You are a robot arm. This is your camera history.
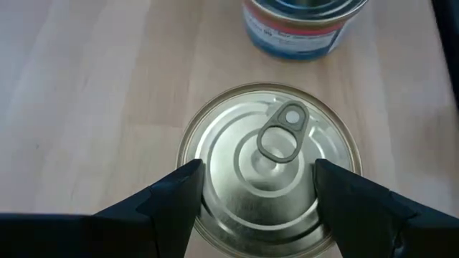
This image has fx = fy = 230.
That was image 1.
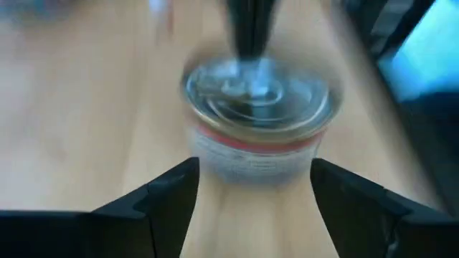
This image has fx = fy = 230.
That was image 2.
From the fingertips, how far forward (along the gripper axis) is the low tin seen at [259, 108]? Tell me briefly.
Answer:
About 3.5 cm, forward only.
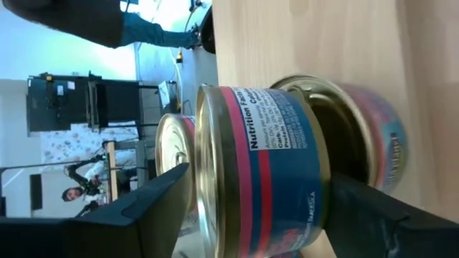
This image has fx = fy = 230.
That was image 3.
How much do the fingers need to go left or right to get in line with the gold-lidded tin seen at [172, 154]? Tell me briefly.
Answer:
Something like 5.5 cm left.
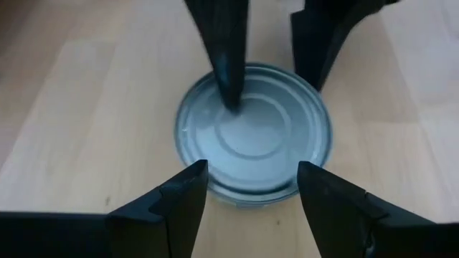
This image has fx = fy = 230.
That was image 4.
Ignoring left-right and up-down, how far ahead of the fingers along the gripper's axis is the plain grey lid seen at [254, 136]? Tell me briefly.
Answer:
2.1 cm ahead.
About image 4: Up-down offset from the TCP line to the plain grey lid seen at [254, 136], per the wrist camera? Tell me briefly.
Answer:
Around 1.0 cm up, I think.
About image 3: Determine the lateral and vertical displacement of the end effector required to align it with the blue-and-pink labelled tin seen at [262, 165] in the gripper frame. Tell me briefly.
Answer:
The move is 0.1 cm right and 1.6 cm up.
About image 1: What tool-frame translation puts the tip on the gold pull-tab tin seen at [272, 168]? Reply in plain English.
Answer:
0.8 cm right, 0.3 cm up and 0.3 cm back to reach the gold pull-tab tin seen at [272, 168].
